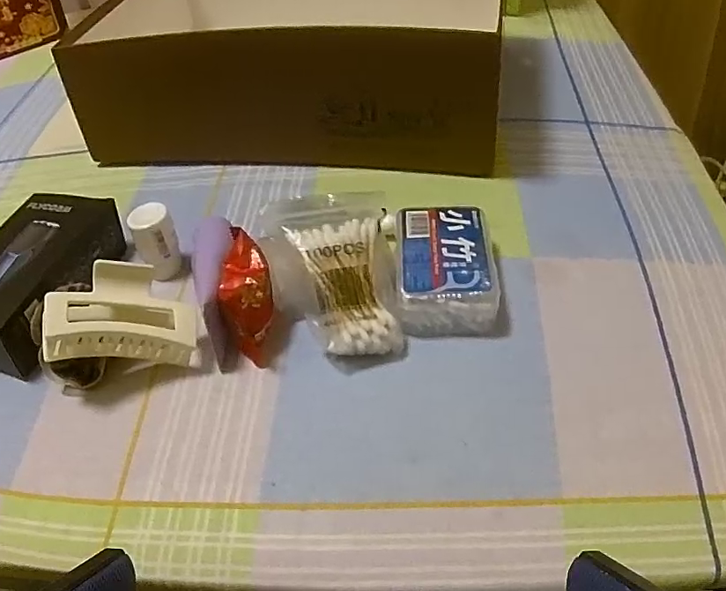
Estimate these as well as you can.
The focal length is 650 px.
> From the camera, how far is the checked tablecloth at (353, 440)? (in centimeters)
32.9 cm
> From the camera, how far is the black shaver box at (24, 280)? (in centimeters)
37.3 cm
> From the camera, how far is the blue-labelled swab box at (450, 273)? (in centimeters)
36.8 cm
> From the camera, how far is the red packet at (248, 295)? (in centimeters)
34.8 cm
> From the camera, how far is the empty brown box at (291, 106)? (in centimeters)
47.0 cm
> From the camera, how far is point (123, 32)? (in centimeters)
55.8 cm
